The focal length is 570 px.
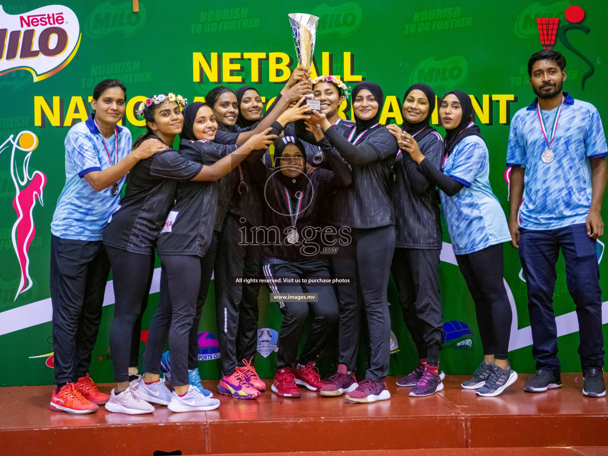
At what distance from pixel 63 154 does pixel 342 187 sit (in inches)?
75.1

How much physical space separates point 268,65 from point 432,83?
1149 millimetres

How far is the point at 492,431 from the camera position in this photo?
3.00 metres

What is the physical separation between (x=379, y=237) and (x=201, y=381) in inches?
55.6

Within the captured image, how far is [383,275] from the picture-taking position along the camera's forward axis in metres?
3.25

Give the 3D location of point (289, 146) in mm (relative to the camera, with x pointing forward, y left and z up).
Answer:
(3419, 86, 489)

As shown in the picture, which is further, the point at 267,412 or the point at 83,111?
the point at 83,111

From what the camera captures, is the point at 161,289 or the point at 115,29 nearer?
the point at 161,289

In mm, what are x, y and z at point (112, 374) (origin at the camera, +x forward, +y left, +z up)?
(3762, 1276, -977)

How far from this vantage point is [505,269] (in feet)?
13.3

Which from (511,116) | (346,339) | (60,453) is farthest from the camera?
(511,116)

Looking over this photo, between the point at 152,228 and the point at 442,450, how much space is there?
6.26 ft

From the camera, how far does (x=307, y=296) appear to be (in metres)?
3.44

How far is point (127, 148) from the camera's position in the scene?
338 cm

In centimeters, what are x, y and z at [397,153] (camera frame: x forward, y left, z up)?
(336, -55, 44)

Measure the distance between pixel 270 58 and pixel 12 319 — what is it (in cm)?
247

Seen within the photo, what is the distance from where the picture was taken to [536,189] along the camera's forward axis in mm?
3492

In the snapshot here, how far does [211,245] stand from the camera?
3.26m

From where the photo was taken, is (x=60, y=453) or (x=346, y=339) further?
(x=346, y=339)

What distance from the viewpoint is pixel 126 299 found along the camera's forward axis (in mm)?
3044

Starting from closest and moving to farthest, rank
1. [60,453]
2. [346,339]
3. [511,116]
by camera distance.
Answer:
[60,453] < [346,339] < [511,116]

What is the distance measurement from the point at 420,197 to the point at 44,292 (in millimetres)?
2543

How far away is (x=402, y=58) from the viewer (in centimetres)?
399
